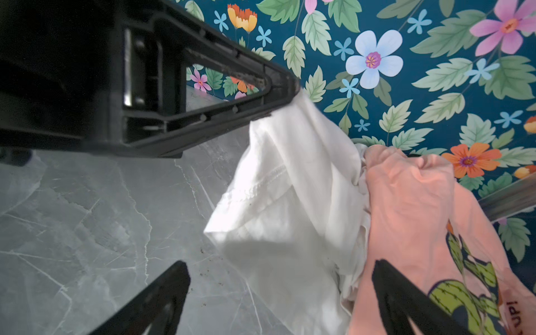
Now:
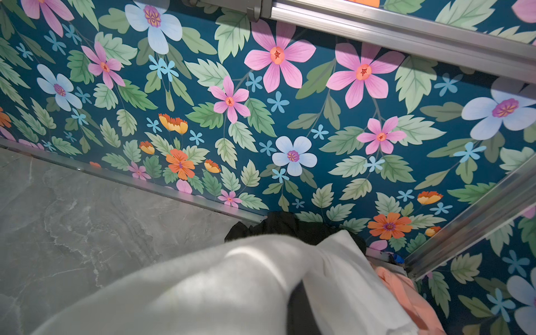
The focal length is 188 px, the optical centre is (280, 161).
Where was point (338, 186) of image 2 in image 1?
[419, 103]
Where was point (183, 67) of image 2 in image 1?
out of view
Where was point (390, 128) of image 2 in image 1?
[530, 10]
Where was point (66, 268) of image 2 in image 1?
hidden
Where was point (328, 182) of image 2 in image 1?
[407, 98]
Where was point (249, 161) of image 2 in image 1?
[318, 67]
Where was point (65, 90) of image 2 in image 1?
out of view
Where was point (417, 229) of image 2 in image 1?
[504, 168]
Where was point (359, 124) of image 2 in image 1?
[481, 7]
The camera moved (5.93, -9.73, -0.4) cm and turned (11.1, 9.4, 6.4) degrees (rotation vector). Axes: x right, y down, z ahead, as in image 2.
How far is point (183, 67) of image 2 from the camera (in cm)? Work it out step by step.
In image 1: out of view, so can't triangulate
Estimated depth ≈ 31.1 cm
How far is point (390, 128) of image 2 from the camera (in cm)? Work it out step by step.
In image 1: (530, 10)
Lens distortion: small, but non-square pixels can throw off triangulation
Estimated depth ≈ 29.8 cm
